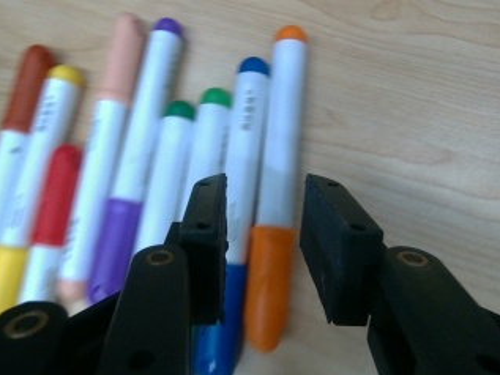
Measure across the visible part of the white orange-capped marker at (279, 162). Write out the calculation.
Real size ≈ 13.4 cm
Edges: (262, 350), (293, 25)
Size in the image = √((293 - 262)² + (350 - 25)²) = 326 px
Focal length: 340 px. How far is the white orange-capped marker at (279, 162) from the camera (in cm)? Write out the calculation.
Distance from the camera = focal length · real size / size in the image = 340 · 13.4 / 326 = 14.0 cm
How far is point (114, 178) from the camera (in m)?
0.151
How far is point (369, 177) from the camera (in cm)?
14.5
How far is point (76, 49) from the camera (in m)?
0.182
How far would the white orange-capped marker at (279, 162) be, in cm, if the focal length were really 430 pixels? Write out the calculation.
Distance from the camera = focal length · real size / size in the image = 430 · 13.4 / 326 = 17.7 cm
